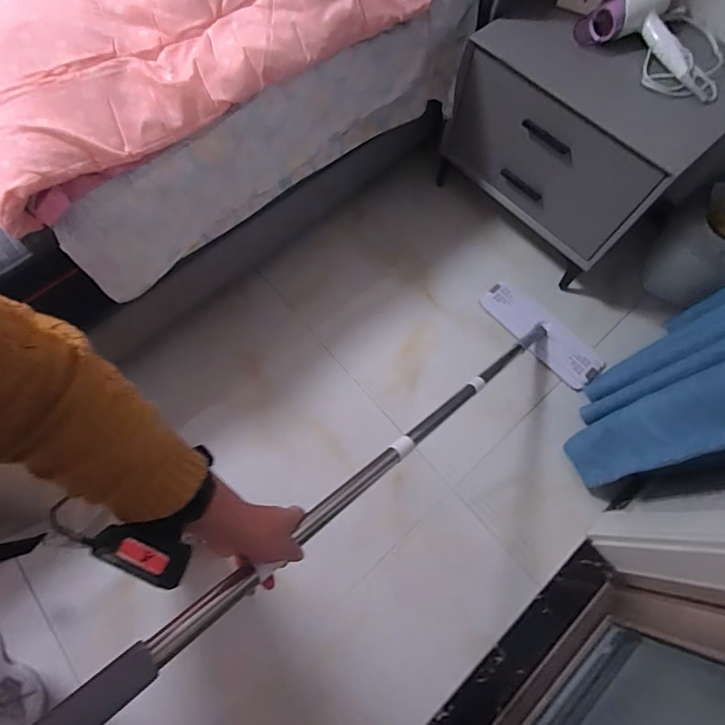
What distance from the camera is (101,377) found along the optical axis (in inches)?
11.92

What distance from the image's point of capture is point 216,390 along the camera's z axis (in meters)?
1.17

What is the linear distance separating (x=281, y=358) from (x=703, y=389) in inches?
35.10

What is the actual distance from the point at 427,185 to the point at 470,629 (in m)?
0.98

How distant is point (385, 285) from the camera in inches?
49.88

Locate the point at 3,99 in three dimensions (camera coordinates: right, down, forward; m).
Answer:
(-0.508, -0.374, 0.594)

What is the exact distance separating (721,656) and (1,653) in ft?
3.81

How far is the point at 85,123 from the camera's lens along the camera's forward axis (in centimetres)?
62.1

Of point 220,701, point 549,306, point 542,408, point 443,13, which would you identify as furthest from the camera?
point 549,306

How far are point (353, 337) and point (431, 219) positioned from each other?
0.38m

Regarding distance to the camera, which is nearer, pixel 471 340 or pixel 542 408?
pixel 542 408

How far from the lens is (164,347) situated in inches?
43.72

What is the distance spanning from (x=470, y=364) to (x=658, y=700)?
2.332 feet

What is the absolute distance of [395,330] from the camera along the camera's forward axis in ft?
4.18

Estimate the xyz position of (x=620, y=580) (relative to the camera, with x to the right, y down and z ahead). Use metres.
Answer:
(0.509, 0.424, 0.970)

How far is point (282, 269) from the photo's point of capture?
1161 millimetres

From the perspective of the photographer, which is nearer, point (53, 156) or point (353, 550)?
point (53, 156)

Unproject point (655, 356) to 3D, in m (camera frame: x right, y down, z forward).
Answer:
(0.561, -0.019, 0.900)

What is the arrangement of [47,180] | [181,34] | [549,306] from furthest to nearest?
[549,306]
[181,34]
[47,180]

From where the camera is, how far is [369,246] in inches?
48.01

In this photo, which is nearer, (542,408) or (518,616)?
(518,616)

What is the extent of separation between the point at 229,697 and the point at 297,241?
0.97 m

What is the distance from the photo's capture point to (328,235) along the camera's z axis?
3.792 feet
